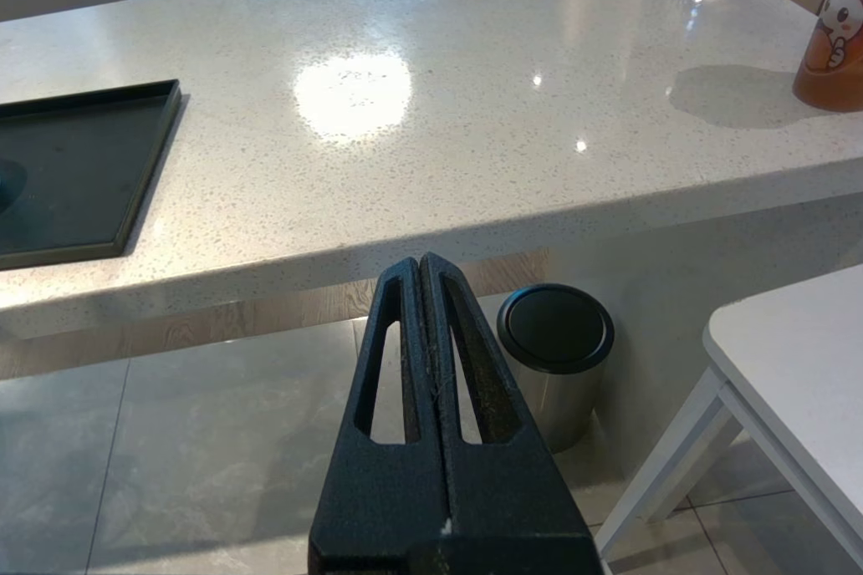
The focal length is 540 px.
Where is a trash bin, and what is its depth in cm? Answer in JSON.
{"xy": [554, 323], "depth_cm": 96.9}
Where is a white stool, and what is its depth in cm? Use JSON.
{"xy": [807, 344], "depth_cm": 43.6}
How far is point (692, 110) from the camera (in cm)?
45.3
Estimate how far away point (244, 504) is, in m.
1.118
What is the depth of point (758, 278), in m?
0.620
